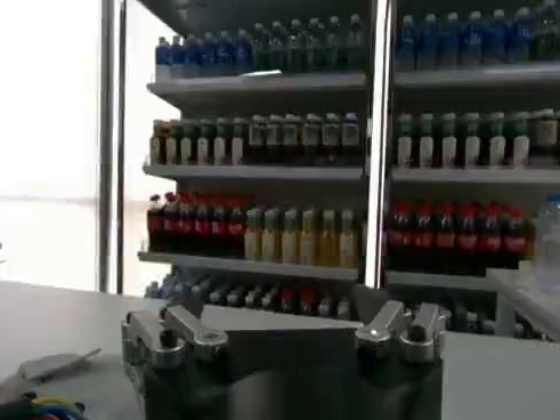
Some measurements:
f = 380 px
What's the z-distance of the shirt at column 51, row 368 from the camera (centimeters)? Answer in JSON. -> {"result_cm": 41}
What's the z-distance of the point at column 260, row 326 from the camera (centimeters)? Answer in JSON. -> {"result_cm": 58}
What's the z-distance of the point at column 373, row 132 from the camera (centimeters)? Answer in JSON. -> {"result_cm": 120}
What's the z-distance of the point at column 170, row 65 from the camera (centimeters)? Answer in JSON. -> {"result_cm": 158}
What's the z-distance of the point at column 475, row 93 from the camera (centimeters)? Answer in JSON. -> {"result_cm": 139}
